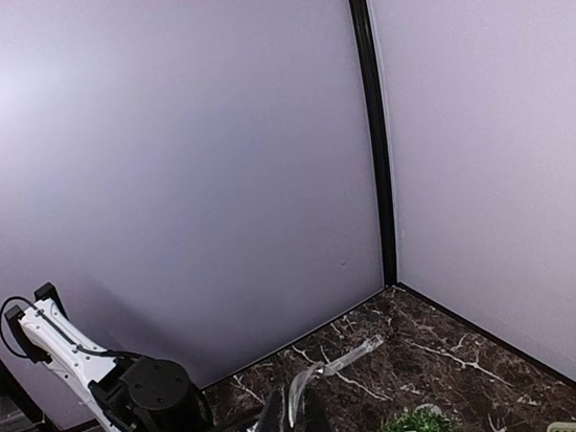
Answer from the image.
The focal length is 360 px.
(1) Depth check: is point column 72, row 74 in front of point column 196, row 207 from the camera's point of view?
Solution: Yes
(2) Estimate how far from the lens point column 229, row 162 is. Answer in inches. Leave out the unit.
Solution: 28
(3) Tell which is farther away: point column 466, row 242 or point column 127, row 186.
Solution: point column 466, row 242
